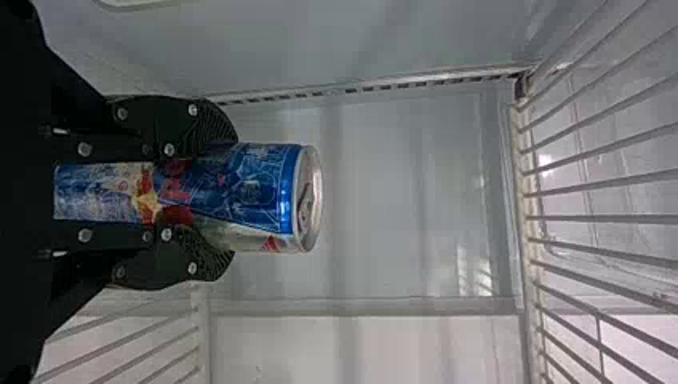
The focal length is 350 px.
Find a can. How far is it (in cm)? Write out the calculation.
Location: (248, 188)
Edges: (159, 197), (322, 197)
Span in pixels = 322 - 159 = 163 px
Physical span ≈ 7.8 cm
Distance from the camera = focal length · physical span / span in pixels = 350 · 7.8 / 163 = 16.7 cm
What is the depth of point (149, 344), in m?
0.27
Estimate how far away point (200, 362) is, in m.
0.30
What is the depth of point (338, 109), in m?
0.31
